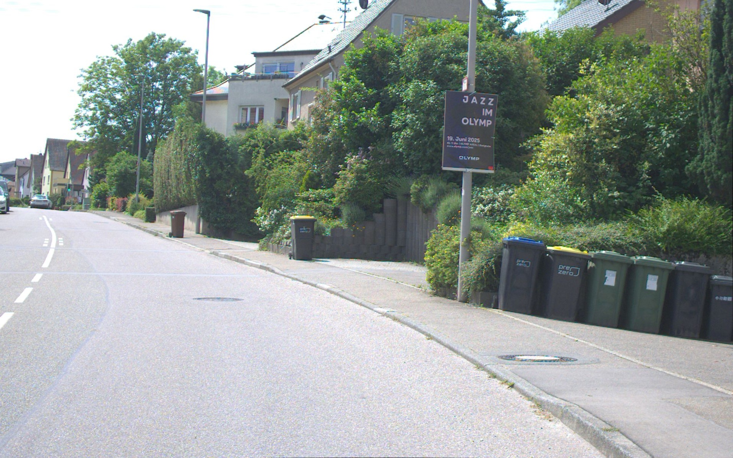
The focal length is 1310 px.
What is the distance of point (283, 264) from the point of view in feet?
101

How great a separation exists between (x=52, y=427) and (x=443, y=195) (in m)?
22.8

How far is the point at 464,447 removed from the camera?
876 centimetres

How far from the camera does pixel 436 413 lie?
1011 centimetres

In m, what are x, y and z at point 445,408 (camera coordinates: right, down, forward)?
(0.64, 1.45, 10.37)

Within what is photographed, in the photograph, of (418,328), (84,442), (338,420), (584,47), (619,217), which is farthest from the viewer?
(584,47)

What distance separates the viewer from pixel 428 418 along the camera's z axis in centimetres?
987

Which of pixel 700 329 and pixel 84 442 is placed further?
pixel 700 329

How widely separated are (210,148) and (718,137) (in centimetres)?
3065

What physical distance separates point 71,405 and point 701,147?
13.4 metres

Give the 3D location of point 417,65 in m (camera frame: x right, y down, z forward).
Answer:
(1.35, -4.03, 33.27)

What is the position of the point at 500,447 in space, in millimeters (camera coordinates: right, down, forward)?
(907, 1480, 8717)

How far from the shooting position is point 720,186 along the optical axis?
780 inches

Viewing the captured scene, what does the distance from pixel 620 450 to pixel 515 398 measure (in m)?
2.94

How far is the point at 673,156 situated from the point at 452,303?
4253mm

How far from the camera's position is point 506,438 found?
9.06m

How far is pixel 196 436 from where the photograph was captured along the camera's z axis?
8.99 meters

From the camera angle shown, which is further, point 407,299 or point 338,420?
point 407,299

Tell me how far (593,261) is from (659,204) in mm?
3041

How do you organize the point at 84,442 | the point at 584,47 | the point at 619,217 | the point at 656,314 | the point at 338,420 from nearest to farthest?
the point at 84,442 < the point at 338,420 < the point at 656,314 < the point at 619,217 < the point at 584,47

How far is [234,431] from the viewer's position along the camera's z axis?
30.2 feet

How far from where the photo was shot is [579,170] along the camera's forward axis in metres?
21.2

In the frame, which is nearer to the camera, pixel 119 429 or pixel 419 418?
pixel 119 429
